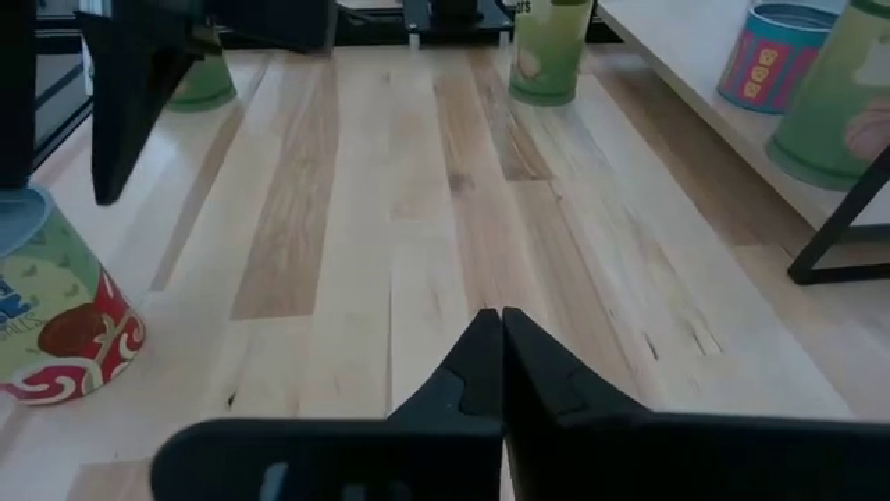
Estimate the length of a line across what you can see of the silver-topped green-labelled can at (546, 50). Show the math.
Physical span ≈ 6.1 cm
Opposite edges: (514, 48), (580, 54)
Span in pixels = sqrt((580 - 514)^2 + (54 - 48)^2) = 66 px
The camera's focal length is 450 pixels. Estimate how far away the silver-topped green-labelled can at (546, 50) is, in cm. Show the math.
Depth = focal length * physical span / span in pixels = 450 * 6.1 / 66 = 41.6 cm
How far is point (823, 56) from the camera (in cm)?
24.7
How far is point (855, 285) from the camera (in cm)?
27.2
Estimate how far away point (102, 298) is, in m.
0.208
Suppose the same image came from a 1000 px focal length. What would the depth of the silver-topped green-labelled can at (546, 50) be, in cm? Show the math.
Depth = focal length * physical span / span in pixels = 1000 * 6.1 / 66 = 92.4 cm
